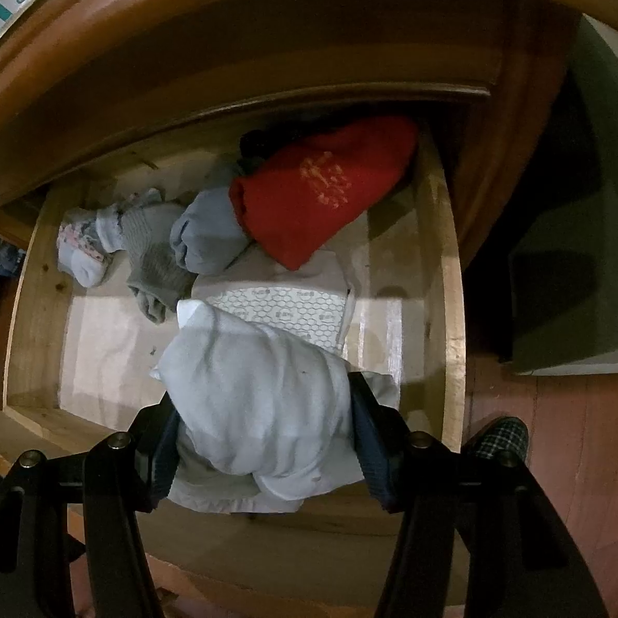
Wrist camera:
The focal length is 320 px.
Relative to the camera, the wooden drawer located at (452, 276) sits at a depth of 5.2 inches.
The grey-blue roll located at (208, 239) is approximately 1.9 inches in width.
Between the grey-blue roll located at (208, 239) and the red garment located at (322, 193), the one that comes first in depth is the red garment.
